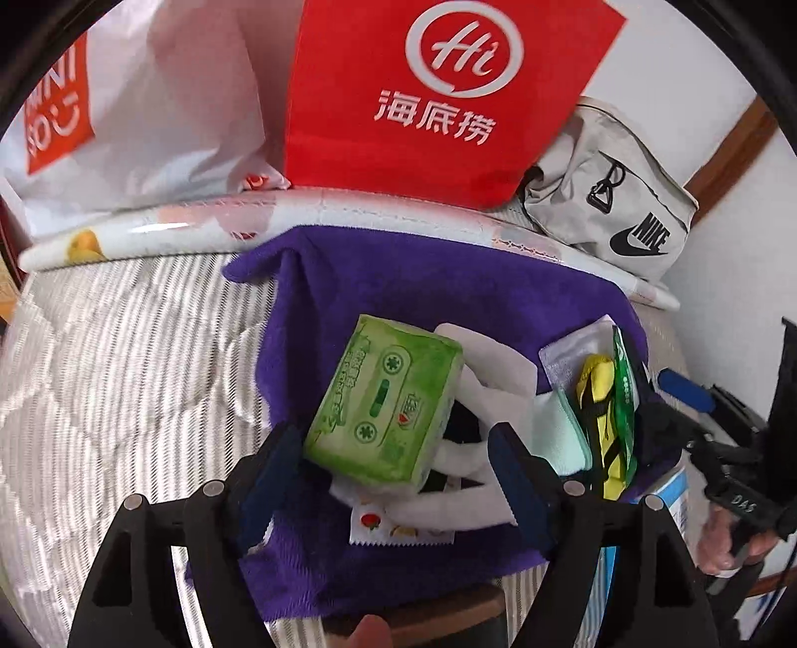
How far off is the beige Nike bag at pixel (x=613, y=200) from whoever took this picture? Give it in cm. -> About 24.3 cm
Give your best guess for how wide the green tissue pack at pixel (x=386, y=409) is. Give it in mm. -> About 54 mm
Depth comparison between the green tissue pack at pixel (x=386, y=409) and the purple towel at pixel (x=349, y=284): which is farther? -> The purple towel
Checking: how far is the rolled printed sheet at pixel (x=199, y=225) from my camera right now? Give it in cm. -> About 15.8 cm
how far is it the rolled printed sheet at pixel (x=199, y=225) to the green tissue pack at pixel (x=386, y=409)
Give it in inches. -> About 6.5 in
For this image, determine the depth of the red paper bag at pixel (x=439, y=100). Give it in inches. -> About 6.7 in
